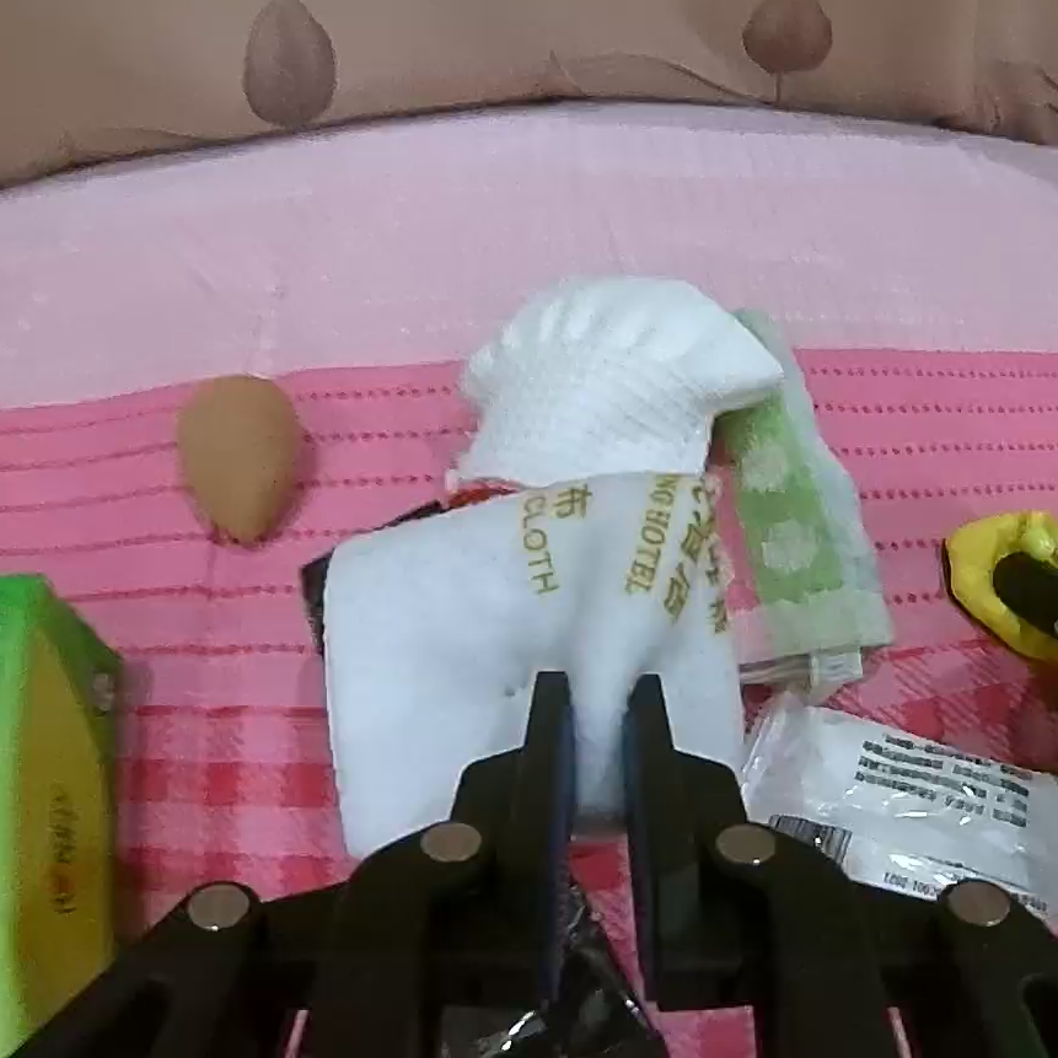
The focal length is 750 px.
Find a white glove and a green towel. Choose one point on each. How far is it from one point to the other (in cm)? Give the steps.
White glove: at (621, 382), depth ≈ 19.5 cm
Green towel: at (793, 530), depth ≈ 19.0 cm
Gap across the image ≈ 5.9 cm
Depth gap = 19.5 - 19.0 = 0.5 cm
Distance = sqrt(gap across the image^2 + depth gap^2) = sqrt(5.9^2 + 0.5^2) = 5.9 cm
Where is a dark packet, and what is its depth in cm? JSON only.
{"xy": [559, 1021], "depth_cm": 13.8}
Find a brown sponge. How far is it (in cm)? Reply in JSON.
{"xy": [236, 474], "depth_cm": 21.3}
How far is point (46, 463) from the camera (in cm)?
24.1
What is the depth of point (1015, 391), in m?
0.289
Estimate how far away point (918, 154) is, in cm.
40.2
